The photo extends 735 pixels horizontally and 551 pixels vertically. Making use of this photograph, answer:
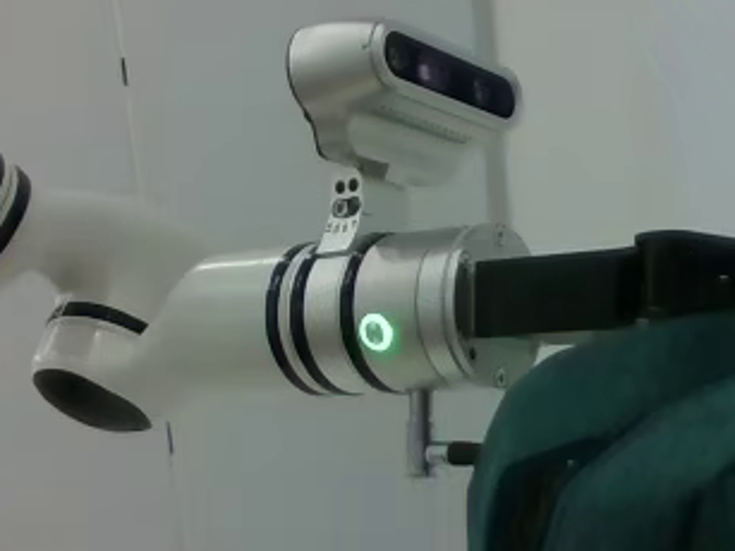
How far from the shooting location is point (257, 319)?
53.3 cm

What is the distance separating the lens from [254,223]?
140.8 cm

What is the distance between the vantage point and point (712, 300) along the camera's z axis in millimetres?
407

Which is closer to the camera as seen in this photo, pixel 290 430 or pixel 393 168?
pixel 393 168

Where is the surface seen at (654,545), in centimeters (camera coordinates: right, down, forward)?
(5.9, 5.5, 29.2)

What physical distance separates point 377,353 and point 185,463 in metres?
1.002

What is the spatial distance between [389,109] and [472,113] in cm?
3.6

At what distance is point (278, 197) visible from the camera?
4.622ft

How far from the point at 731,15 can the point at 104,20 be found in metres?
0.676

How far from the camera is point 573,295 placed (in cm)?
44.2

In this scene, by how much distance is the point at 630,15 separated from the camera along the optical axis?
1.032 metres

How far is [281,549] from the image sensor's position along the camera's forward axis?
149.3 centimetres

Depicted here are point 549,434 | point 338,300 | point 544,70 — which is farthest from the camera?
point 544,70

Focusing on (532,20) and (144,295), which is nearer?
(144,295)

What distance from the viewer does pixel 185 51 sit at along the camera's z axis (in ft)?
4.549

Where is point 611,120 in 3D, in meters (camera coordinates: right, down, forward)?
(0.184, -0.117, 1.091)

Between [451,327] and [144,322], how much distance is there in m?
0.144

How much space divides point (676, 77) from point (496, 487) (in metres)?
0.667

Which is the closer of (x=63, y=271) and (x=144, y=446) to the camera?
(x=63, y=271)

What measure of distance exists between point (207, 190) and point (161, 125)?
0.072 m

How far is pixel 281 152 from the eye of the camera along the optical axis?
1.404m

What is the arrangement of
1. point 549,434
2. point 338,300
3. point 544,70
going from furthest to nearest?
1. point 544,70
2. point 338,300
3. point 549,434

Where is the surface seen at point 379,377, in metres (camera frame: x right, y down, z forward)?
(0.004, 0.036, 0.507)
